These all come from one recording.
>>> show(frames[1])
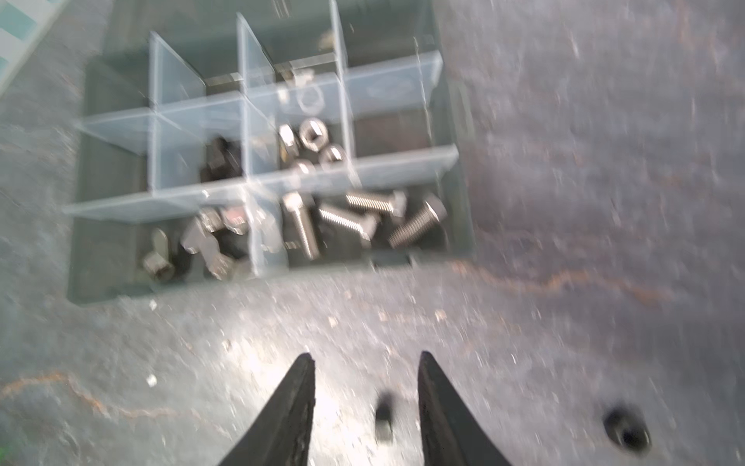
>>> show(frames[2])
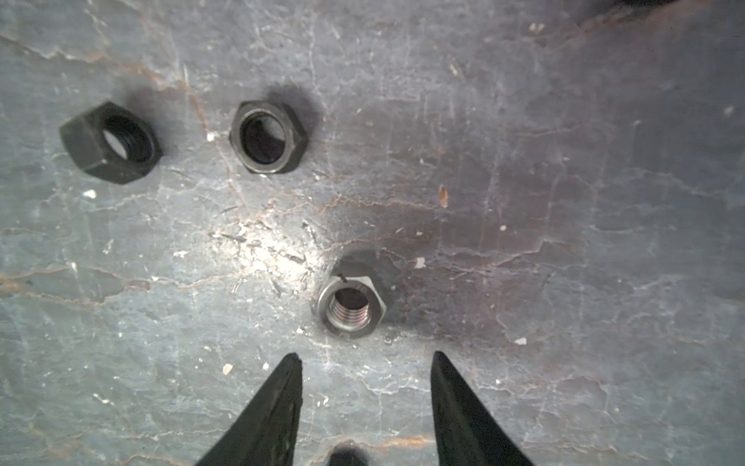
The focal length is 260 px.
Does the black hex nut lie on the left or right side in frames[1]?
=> right
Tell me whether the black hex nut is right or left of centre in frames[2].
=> left
